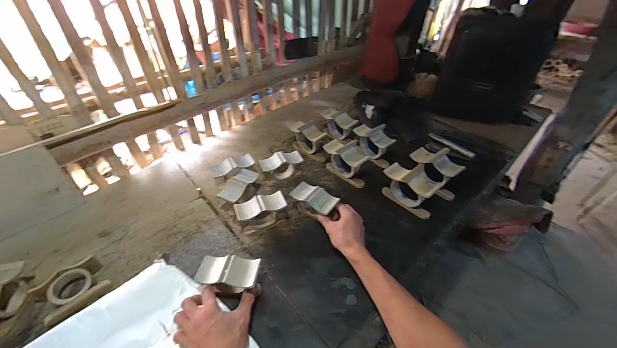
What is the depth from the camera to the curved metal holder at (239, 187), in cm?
66.0
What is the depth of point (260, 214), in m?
0.59
